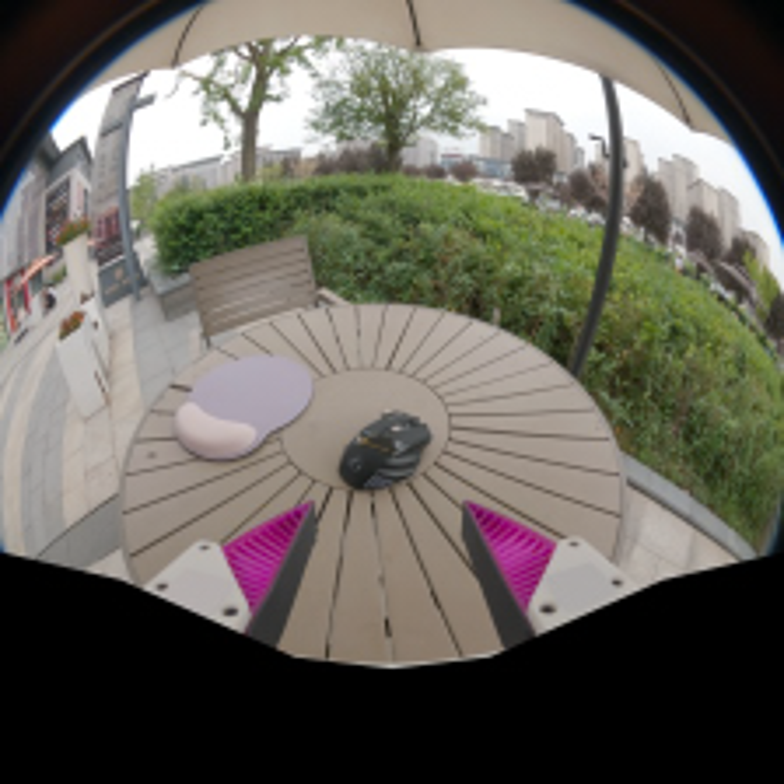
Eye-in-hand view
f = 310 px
gripper aperture needed for the dark mouse? Measure in inches.
Answer: 3.2
